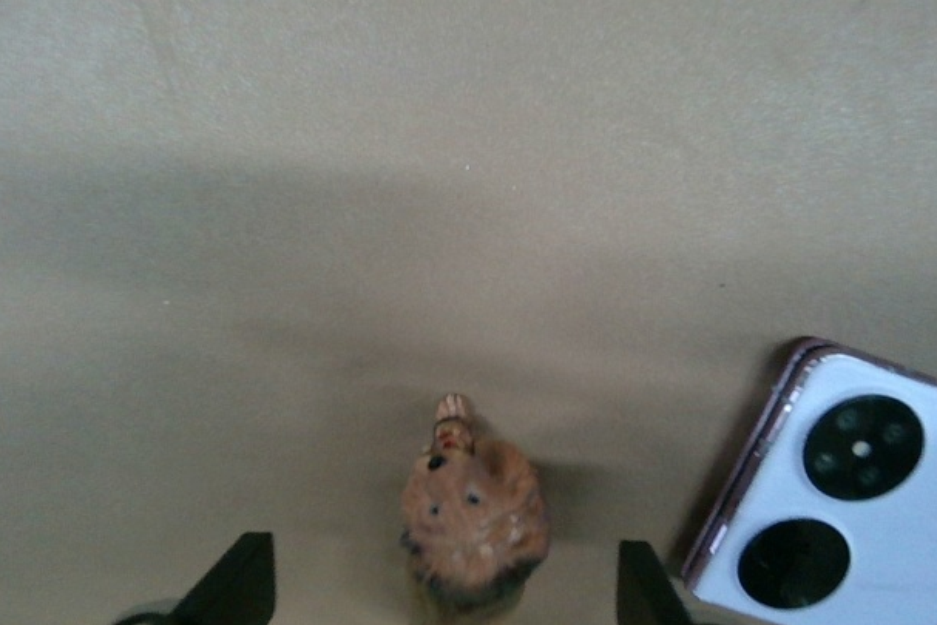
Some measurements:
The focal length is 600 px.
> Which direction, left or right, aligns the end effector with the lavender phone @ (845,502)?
right
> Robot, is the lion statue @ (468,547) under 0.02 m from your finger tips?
no
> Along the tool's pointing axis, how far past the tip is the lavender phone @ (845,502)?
approximately 0.7 cm
